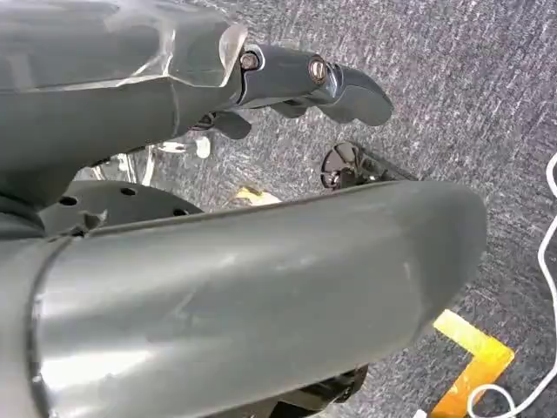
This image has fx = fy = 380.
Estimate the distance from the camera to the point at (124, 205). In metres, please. About 0.212 meters
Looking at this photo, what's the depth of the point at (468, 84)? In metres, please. About 0.547 meters
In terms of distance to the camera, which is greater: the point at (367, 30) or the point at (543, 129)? The point at (367, 30)
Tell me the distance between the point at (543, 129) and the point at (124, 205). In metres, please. About 0.546 meters
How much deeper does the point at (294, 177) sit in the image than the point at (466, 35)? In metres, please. About 0.220 meters
